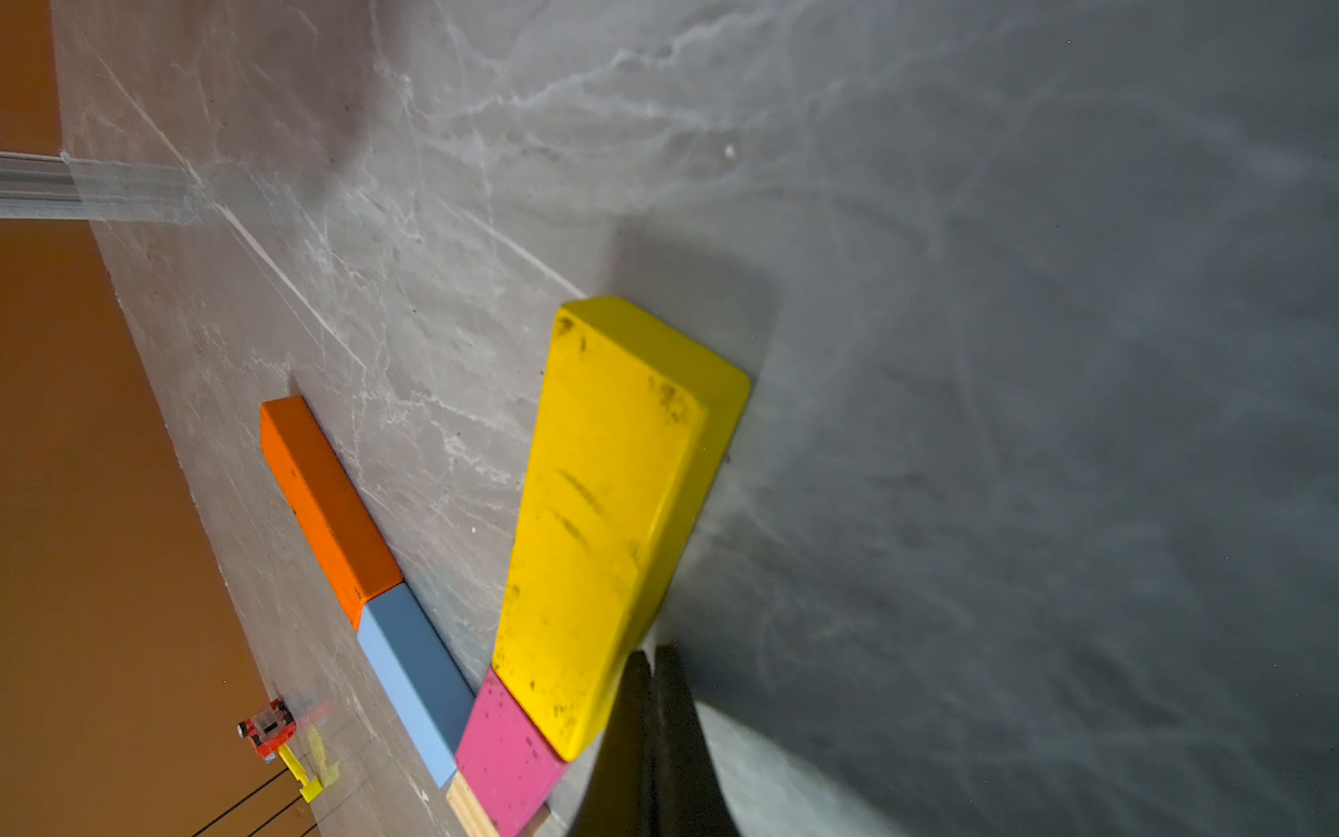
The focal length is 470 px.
Input: For a two-finger grasp, how wide is the orange block @ (x=337, y=524)?
Output: 0.026 m.
Input: Measure longest side of the orange block @ (x=337, y=524).
Output: 0.087 m.
Input: How far away from the viewer does the yellow block @ (x=639, y=399) sit?
Output: 0.067 m.
